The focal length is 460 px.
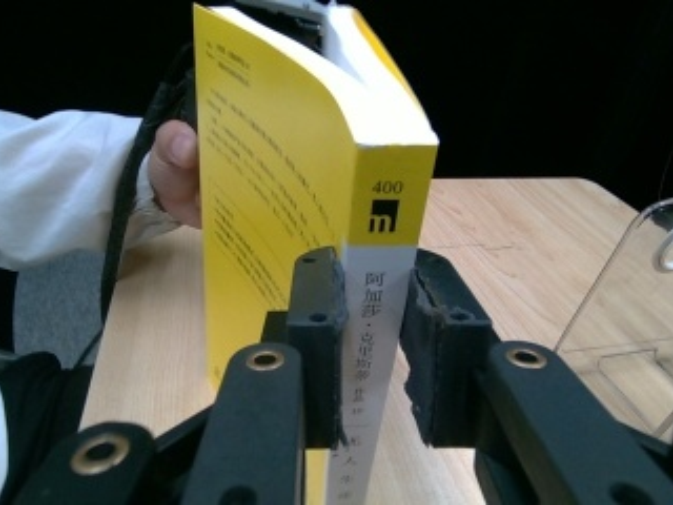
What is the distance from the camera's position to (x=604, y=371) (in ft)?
1.13

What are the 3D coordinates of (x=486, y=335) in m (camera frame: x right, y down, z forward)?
(0.025, 0.014, 0.076)

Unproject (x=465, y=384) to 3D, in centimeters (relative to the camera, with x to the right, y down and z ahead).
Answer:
(2.2, 2.2, 7.8)

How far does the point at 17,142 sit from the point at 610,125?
1503mm

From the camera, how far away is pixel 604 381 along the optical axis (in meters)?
0.34

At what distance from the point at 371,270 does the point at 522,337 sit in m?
0.32

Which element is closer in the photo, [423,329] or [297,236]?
[423,329]

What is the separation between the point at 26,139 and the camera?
1.050 ft

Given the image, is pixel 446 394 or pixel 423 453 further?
pixel 423 453

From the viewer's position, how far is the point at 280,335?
0.288 feet

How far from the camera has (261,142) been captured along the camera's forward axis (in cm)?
15.1

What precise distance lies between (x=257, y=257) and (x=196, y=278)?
0.726ft

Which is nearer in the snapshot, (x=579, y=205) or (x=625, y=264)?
(x=625, y=264)

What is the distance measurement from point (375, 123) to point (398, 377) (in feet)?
0.86

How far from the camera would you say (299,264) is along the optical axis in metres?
0.09

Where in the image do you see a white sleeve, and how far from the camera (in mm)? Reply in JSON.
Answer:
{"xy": [1, 177], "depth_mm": 316}

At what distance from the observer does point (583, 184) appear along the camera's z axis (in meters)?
0.63

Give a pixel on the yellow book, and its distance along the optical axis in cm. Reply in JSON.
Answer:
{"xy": [280, 200], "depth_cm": 14.4}

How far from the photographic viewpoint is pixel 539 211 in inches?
21.63
